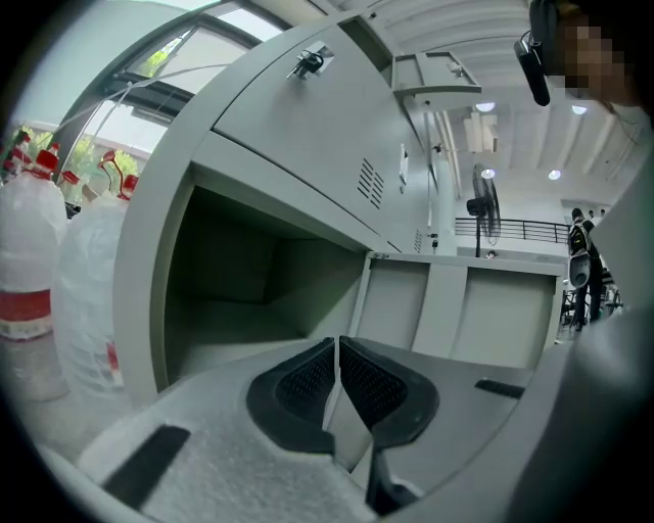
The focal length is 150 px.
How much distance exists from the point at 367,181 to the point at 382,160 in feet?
0.260

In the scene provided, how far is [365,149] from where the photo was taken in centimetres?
20.6

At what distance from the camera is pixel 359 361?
3.11 inches

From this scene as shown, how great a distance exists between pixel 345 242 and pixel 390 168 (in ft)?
0.633

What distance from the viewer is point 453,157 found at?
12.473ft

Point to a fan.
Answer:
[478, 209]

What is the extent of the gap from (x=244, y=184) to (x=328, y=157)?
0.103 metres

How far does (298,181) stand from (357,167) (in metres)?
0.105

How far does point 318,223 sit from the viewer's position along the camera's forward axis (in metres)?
0.164

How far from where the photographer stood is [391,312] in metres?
0.234

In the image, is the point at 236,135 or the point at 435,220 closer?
the point at 236,135

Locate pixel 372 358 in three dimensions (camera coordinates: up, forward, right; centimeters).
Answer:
(-5.1, 7.4, 2.1)

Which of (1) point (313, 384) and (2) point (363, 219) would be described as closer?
(1) point (313, 384)

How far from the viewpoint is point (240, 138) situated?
0.093 meters

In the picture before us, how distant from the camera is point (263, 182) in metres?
0.113

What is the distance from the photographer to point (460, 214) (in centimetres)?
523.7

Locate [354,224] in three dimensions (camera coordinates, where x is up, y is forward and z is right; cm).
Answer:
(5.0, 20.1, 2.9)

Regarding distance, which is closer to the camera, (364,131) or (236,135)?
(236,135)
